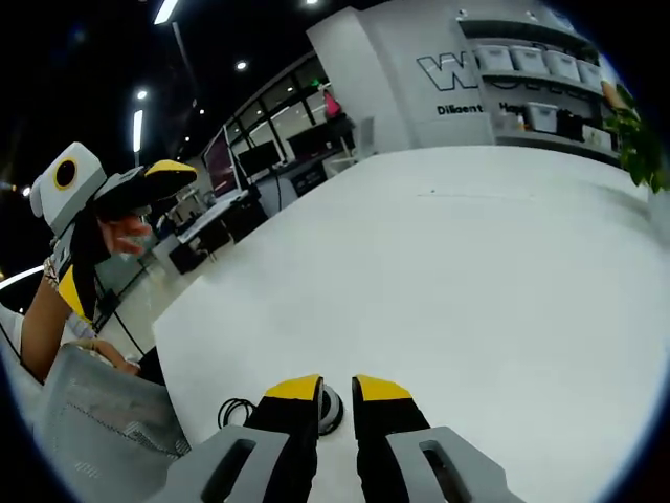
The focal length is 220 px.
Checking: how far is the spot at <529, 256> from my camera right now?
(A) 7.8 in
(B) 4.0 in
A
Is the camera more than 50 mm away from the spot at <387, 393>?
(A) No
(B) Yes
B
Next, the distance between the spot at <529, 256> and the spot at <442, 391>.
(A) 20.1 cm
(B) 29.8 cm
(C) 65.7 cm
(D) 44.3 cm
A
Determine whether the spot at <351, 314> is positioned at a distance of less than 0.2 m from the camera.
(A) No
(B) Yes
A
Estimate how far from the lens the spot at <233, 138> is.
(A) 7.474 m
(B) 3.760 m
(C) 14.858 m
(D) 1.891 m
B
